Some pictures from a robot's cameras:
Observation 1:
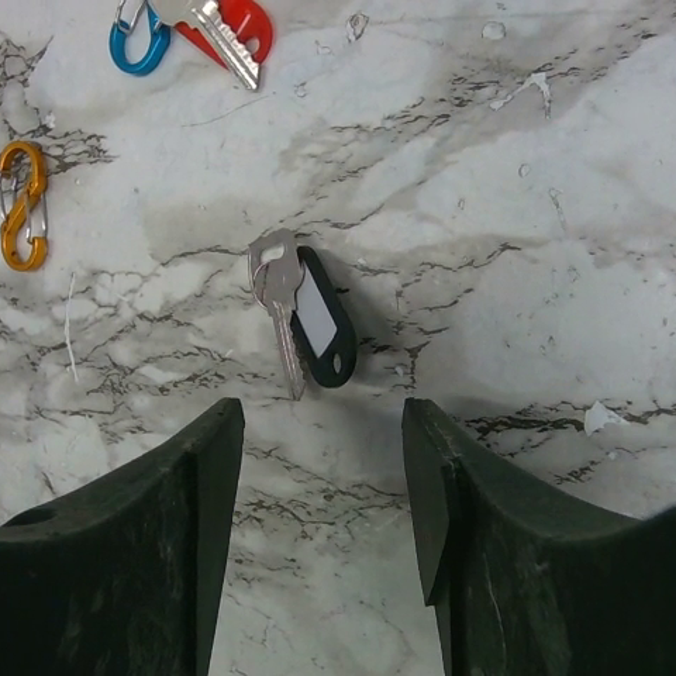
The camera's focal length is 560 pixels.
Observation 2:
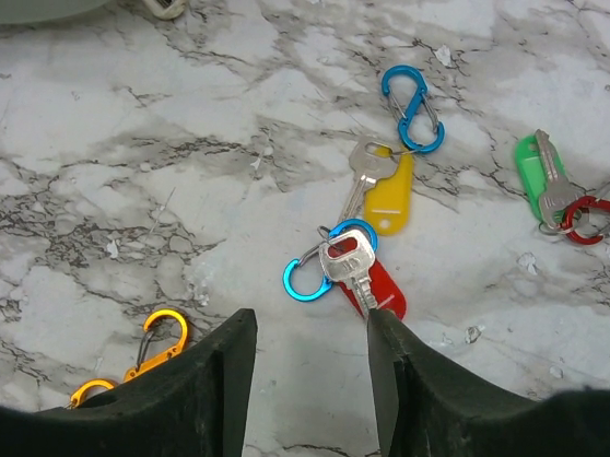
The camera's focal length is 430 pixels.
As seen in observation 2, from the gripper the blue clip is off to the right.
